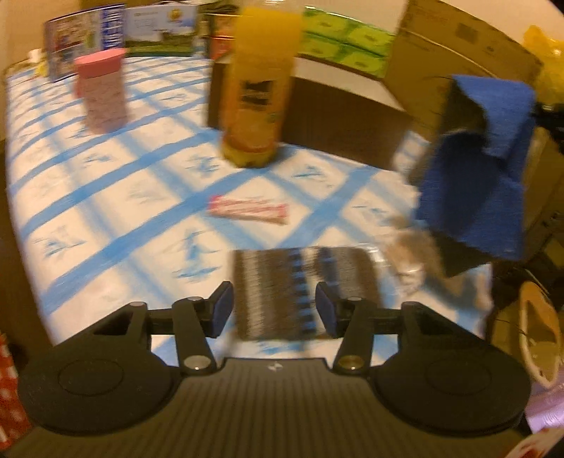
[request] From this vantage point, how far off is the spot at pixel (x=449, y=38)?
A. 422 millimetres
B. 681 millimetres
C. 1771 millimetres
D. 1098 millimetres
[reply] A
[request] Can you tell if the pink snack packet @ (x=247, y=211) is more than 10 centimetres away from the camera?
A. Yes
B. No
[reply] A
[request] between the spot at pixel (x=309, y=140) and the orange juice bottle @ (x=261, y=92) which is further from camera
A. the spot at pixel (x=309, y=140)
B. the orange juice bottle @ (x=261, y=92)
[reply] A
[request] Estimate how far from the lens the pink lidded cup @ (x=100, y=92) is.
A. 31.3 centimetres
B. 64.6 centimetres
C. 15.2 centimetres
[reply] A
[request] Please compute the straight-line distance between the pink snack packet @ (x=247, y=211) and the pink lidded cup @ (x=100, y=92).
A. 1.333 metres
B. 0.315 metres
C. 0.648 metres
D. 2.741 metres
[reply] B
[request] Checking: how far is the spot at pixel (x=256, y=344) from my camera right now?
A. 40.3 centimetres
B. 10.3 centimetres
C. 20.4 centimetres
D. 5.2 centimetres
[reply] C
